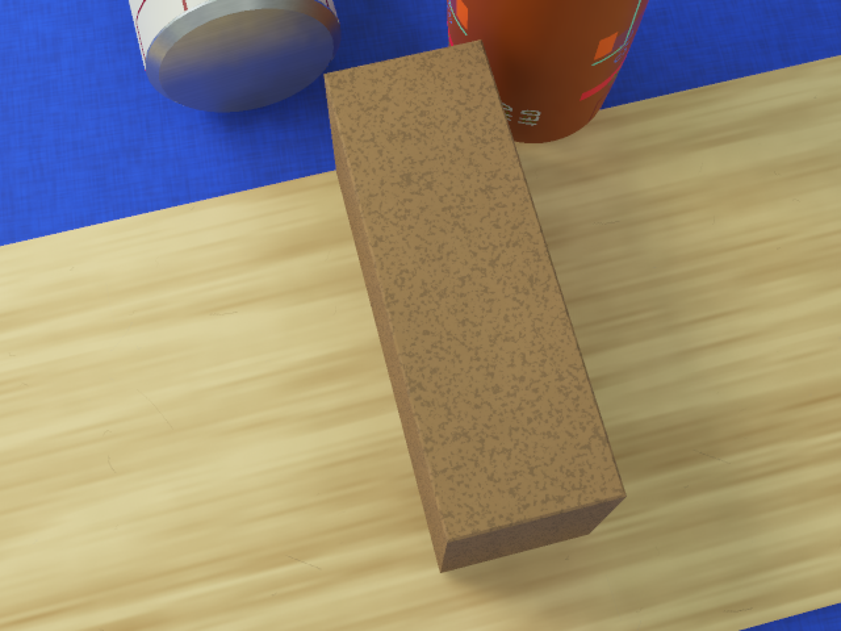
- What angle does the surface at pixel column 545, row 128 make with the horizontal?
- 85°
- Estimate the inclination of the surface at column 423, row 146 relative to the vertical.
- 90°
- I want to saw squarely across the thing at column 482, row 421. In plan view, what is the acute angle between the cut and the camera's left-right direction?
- 16°
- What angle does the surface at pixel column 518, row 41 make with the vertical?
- 1°
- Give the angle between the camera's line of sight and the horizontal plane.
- 71°
